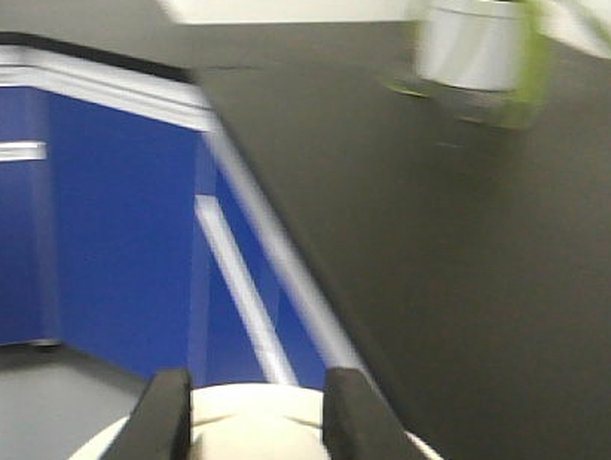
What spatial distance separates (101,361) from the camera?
1.668 meters

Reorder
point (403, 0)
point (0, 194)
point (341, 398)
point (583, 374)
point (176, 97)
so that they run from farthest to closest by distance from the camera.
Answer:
1. point (403, 0)
2. point (0, 194)
3. point (176, 97)
4. point (583, 374)
5. point (341, 398)

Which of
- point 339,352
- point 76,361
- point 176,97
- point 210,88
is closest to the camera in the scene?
point 339,352

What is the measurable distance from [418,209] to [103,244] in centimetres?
88.2

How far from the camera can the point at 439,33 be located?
1111mm

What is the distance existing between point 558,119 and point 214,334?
0.659 meters

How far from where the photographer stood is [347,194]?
76.8 cm

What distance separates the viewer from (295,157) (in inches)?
33.47

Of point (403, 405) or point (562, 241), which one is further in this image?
point (562, 241)

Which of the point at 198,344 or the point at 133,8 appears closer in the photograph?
the point at 198,344

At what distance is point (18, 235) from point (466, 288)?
44.54 inches

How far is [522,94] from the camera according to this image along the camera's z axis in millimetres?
1003

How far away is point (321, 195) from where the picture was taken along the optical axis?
76.0cm

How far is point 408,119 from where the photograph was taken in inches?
39.13

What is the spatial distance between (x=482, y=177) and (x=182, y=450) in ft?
2.527

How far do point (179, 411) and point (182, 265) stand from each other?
132.7cm

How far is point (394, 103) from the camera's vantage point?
3.467 feet

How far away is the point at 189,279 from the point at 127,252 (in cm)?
14.4

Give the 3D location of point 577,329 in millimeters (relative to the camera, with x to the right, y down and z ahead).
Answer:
(206, 76, 579)

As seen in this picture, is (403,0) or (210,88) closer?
(210,88)

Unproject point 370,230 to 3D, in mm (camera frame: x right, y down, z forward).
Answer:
(61, 0, 700)

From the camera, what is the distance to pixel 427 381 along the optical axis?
0.506 meters

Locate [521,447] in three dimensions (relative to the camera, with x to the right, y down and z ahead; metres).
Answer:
(0.130, 0.132, 0.457)
